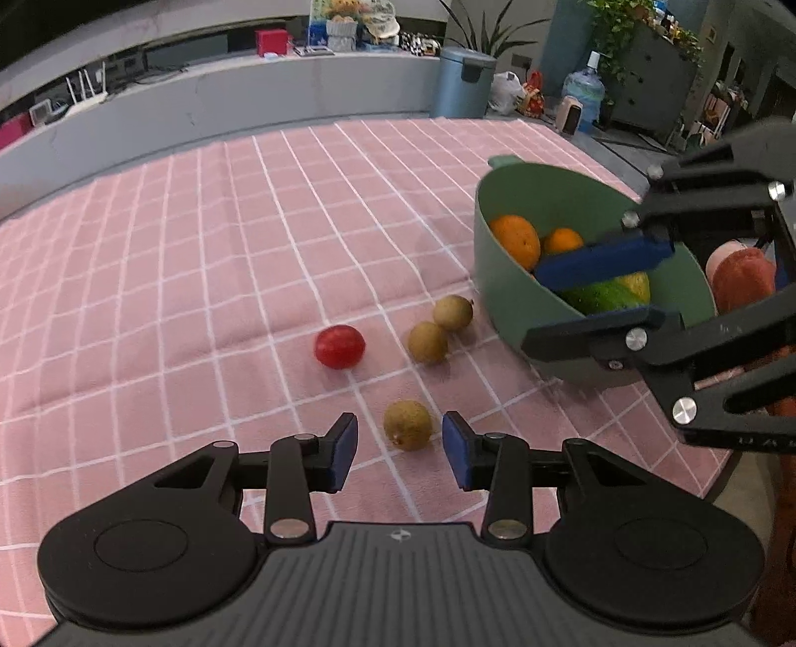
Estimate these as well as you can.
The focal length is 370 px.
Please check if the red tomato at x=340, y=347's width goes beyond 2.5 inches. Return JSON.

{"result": false}

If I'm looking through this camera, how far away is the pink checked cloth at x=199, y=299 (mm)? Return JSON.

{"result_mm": 241}

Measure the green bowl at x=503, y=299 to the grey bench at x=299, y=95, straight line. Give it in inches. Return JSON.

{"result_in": 62.8}

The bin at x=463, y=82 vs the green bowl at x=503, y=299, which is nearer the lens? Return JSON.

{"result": "green bowl"}

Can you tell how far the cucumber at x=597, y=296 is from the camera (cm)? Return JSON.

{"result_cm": 19.5}

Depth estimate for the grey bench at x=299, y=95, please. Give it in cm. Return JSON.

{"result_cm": 133.3}

